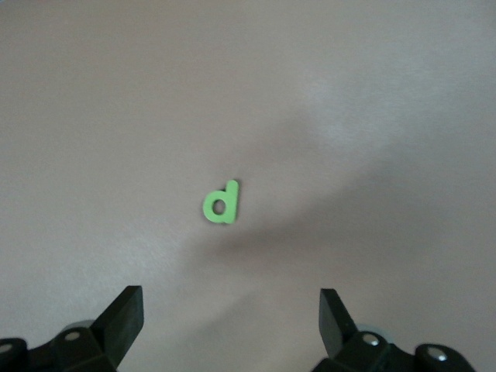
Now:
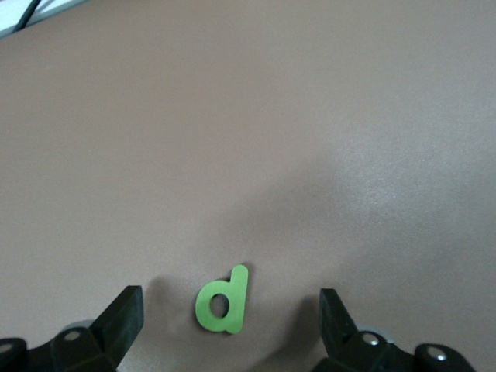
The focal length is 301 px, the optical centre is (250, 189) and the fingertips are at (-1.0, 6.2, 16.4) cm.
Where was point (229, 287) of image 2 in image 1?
[225, 195]
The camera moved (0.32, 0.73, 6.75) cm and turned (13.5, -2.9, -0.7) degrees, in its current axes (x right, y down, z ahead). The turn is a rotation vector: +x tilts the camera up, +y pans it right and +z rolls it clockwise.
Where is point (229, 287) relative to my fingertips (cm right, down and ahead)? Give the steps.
In image 1: (225, 195)
Lens distortion: small
Without the rotation = (225, 195) rotated by (-13.5, 2.9, 0.7) degrees = (239, 267)
Shift in y = 267 - 287 = -20 px
Pixels from centre = 267 - 189 = 78 px
Depth = (focal length × move down - pixels from centre × move ahead) / shift = (301 × 0.73 - 78 × 6.75) / (-20) = (219.73 - 526.5) / (-20) = -306.77 / (-20) = 15.3 cm
Right of the camera = (x - centre x) × depth / focal length = (229 - 250) × 15.3 / 301 = -1.1 cm
Down from the camera = (y - centre y) × depth / focal length = (287 - 189) × 15.3 / 301 = 5.0 cm
Offset = (right, down, depth) - fingertips = (-1.1, 5.0, 15.3) - (-1.0, 6.2, 16.4) = (-0.1, -1.2, -1.1) cm
Between the fingers? maybe
